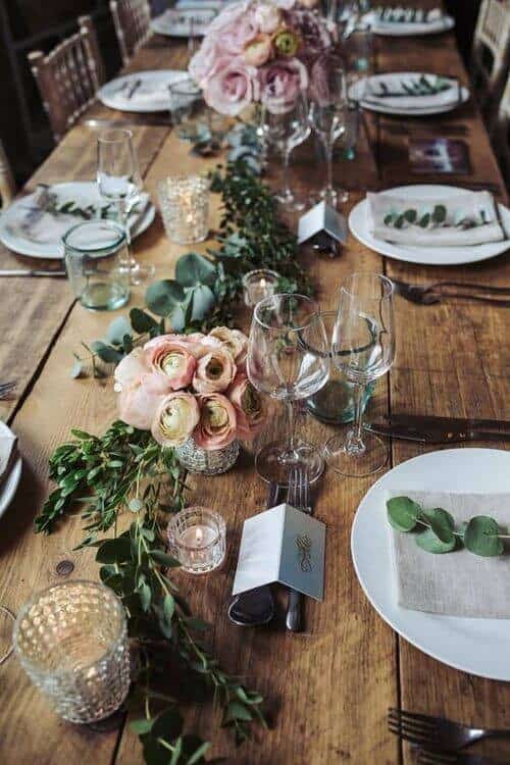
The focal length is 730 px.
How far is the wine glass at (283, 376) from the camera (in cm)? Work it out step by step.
Endpoints: (286, 292), (285, 485)
True size ≈ 22.2 cm
Apparent size = √((286 - 285)² + (485 - 292)²) = 193 px
Distance from the camera = focal length · true size / apparent size = 730 · 22.2 / 193 = 84.0 cm
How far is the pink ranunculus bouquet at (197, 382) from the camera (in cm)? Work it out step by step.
Endpoints: (115, 394), (259, 395)
True size ≈ 15.9 cm
Apparent size = √((259 - 115)² + (395 - 394)²) = 144 px
Distance from the camera = focal length · true size / apparent size = 730 · 15.9 / 144 = 80.6 cm
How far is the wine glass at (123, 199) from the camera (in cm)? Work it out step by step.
Endpoints: (109, 128), (138, 285)
True size ≈ 28.2 cm
Apparent size = √((138 - 109)² + (285 - 128)²) = 160 px
Distance from the camera = focal length · true size / apparent size = 730 · 28.2 / 160 = 128.7 cm
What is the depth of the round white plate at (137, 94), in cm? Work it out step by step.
Endpoints: (98, 99), (188, 75)
True size ≈ 25.7 cm
Apparent size = √((188 - 98)² + (99 - 75)²) = 93 px
Distance from the camera = focal length · true size / apparent size = 730 · 25.7 / 93 = 201.7 cm
